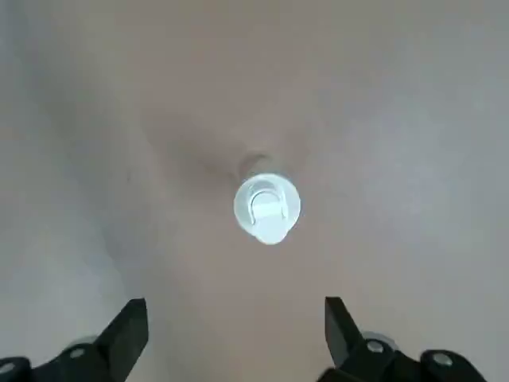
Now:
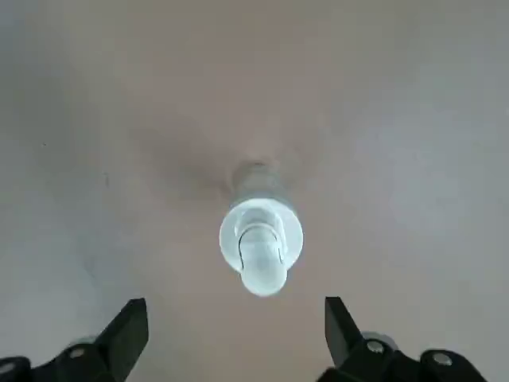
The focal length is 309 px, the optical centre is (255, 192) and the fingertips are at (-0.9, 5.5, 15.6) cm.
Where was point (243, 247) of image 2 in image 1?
[255, 208]
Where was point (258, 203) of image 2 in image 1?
[264, 177]
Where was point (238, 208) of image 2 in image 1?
[247, 182]
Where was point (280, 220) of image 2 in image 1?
[282, 188]
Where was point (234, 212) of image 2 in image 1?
[244, 186]
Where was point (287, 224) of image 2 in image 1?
[288, 193]
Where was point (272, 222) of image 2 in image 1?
[276, 189]
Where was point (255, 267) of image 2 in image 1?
[265, 222]
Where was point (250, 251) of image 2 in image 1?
[261, 210]
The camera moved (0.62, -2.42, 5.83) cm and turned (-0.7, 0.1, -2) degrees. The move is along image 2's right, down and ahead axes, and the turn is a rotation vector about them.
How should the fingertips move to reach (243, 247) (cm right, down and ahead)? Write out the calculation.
Same point in image 1: (255, 208)
Lens distortion: small
Without the rotation = (255, 208) rotated by (0.7, -0.1, 2) degrees = (254, 204)
Shift in y = 204 - 247 = -43 px
Pixels from centre = 204 - 192 = 12 px
Depth = (focal length * move down - pixels from centre * move ahead) / shift = (309 * (-2.42) - 12 * 5.83) / (-43) = (-747.78 - 69.96) / (-43) = -817.74 / (-43) = 19.0 cm
Right of the camera = (x - centre x) * depth / focal length = (243 - 255) * 19.0 / 309 = -0.7 cm
Down from the camera = (y - centre y) * depth / focal length = (247 - 192) * 19.0 / 309 = 3.4 cm
Offset = (right, down, depth) - fingertips = (-0.7, 3.4, 19.0) - (-0.9, 5.5, 15.6) = (0.2, -2.1, 3.4) cm
Would closing now pinch that exact spot? no
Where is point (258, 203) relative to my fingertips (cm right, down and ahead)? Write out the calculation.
Same point in image 1: (264, 177)
Lens distortion: small
Without the rotation = (264, 177) rotated by (0.7, -0.1, 2) degrees = (264, 174)
Shift in y = 174 - 203 = -29 px
Pixels from centre = 174 - 192 = -18 px
Depth = (focal length * move down - pixels from centre * move ahead) / shift = (309 * (-2.42) - (-18) * 5.83) / (-29) = (-747.78 - (-104.94)) / (-29) = -642.84 / (-29) = 22.2 cm
Right of the camera = (x - centre x) * depth / focal length = (258 - 255) * 22.2 / 309 = 0.2 cm
Down from the camera = (y - centre y) * depth / focal length = (203 - 192) * 22.2 / 309 = 0.8 cm
Offset = (right, down, depth) - fingertips = (0.2, 0.8, 22.2) - (-0.9, 5.5, 15.6) = (1.1, -4.7, 6.6) cm
Would closing now pinch that exact spot? no
